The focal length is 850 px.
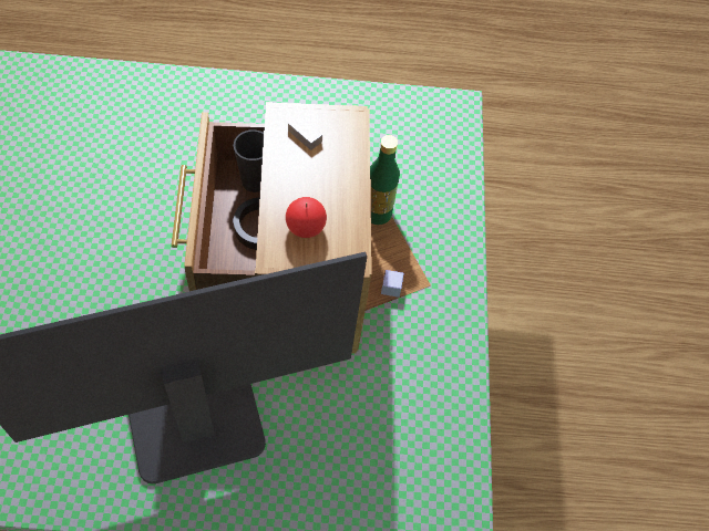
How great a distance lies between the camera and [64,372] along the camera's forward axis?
45.66 inches

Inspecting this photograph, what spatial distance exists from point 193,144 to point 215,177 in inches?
10.51

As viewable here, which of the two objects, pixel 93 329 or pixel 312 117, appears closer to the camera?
pixel 93 329

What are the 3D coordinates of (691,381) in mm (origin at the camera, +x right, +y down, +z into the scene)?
(1018, 350, 2591)

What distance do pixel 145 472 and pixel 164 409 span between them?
0.12m

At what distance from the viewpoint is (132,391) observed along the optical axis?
50.30 inches

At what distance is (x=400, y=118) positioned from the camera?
1.87 metres

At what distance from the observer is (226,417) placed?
4.878 feet

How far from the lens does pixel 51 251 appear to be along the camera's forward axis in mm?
1640

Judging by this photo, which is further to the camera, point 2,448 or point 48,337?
point 2,448

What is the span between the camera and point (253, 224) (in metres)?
1.52

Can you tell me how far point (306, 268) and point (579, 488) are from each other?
1.59m

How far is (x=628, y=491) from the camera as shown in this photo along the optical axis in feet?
7.89

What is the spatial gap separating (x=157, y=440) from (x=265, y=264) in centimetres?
38.8

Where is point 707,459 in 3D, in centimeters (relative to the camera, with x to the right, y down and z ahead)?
(101.5, 55.9, 246.9)

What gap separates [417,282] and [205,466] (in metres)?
0.53

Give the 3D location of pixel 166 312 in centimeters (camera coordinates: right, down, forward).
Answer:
(-24.5, 6.1, 110.1)

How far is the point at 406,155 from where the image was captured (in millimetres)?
1816

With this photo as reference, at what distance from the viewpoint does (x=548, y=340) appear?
8.617 feet

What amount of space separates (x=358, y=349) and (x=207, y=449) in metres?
0.33
